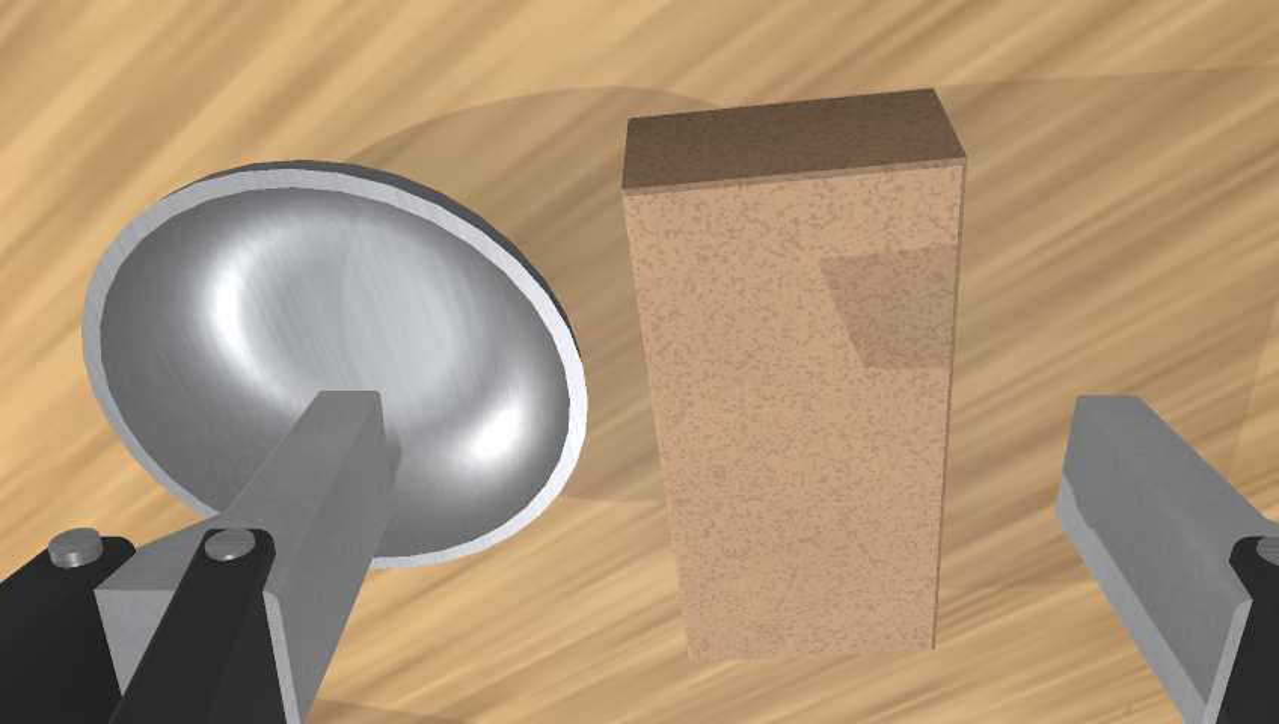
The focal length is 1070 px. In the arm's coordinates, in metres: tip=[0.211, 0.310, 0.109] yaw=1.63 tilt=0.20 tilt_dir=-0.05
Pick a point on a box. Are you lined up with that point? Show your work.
Box: pixel (801, 364)
Where the gripper would land: (718, 327)
Gap right in the picture ≈ 0.013 m
Gap up in the picture ≈ -0.007 m
Picture right, in the arm's axes = (cos(yaw), sin(yaw)) = (cos(1.63), sin(1.63)) = (-0.059, 0.998)
Picture up, in the arm's axes = (-sin(yaw), cos(yaw)) = (-0.998, -0.059)
Move = gap right × picture right + gap up × picture up = 0.013 × (-0.059, 0.998) + (-0.007) × (-0.998, -0.059) = (0.006, 0.013) m
Target = tip + move = (0.211, 0.310) + (0.006, 0.013) = (0.217, 0.323) m
Distance to move = √(0.006² + 0.013²) = 0.014 m
Lined up (within 0.02 m)? 0.014 < 0.02, so yes
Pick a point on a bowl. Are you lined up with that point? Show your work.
Bowl: pixel (338, 312)
Where the gripper would land: (718, 327)
Gap right in the picture ≈ -0.069 m
Gap up in the picture ≈ -0.014 m
Picture right, in the arm's axes = (cos(yaw), sin(yaw)) = (cos(1.63), sin(1.63)) = (-0.059, 0.998)
Picture up, in the arm's axes = (-sin(yaw), cos(yaw)) = (-0.998, -0.059)
Move = gap right × picture right + gap up × picture up = -0.069 × (-0.059, 0.998) + (-0.014) × (-0.998, -0.059) = (0.018, -0.068) m
Target = tip + move = (0.211, 0.310) + (0.018, -0.068) = (0.229, 0.242) m
Distance to move = √(0.018² + (-0.068)²) = 0.070 m
Lined up (within 0.02 m)? 0.070 ≥ 0.02, so no
